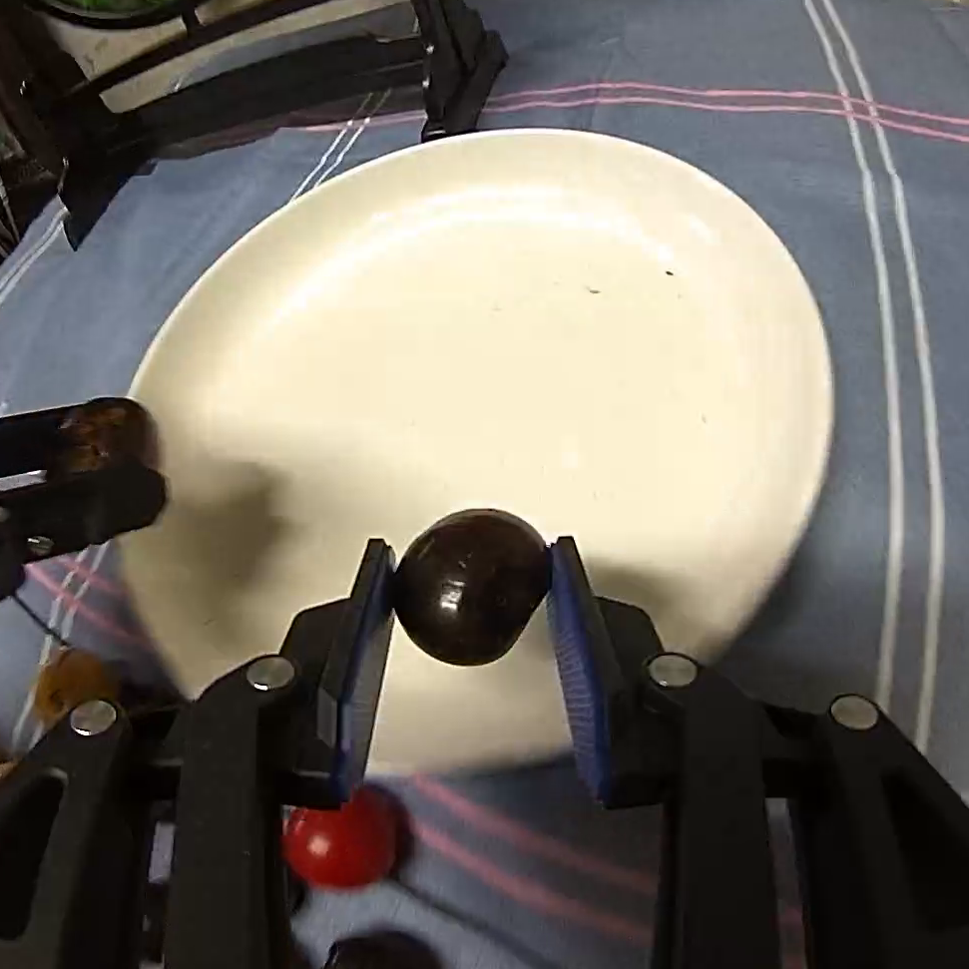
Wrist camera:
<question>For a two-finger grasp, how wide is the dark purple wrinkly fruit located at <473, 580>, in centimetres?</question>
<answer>roughly 3 cm</answer>
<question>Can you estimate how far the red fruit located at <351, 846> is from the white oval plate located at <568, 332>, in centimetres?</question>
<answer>roughly 18 cm</answer>
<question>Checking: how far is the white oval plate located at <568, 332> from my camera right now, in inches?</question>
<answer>roughly 9 in</answer>
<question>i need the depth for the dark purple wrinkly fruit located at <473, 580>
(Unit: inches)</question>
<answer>roughly 4 in</answer>
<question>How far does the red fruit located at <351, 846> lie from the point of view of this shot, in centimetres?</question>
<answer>roughly 12 cm</answer>
